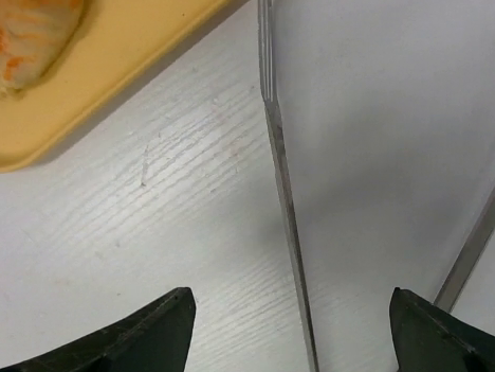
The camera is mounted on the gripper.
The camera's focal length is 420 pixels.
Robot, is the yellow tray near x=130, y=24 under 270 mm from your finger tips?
yes
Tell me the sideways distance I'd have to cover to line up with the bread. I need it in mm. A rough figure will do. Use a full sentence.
The TCP must translate sideways to align with the bread, by 129 mm to the left.
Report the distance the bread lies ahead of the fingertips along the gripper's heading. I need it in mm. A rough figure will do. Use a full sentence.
The gripper's remaining advance to be level with the bread is 100 mm.
